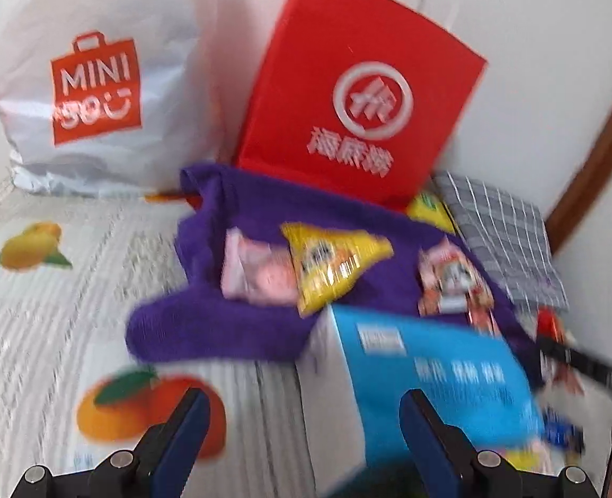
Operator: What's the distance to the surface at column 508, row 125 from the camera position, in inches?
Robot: 18.5 in, roughly.
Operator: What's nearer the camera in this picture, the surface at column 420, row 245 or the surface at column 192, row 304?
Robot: That would be the surface at column 192, row 304.
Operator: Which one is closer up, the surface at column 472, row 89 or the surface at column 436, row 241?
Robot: Should be the surface at column 472, row 89.
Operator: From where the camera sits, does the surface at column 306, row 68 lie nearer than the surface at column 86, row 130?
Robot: No
